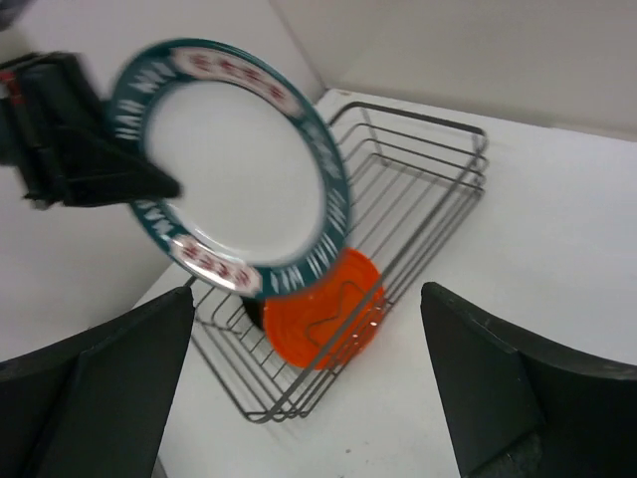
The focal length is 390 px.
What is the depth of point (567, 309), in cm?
40.2
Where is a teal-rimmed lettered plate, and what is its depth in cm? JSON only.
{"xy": [257, 226], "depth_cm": 31.4}
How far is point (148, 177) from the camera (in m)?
0.304
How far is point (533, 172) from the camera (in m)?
0.508
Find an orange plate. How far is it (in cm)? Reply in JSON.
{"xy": [302, 321], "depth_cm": 44.3}
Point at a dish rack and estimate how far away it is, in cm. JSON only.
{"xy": [414, 164], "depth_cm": 61.7}
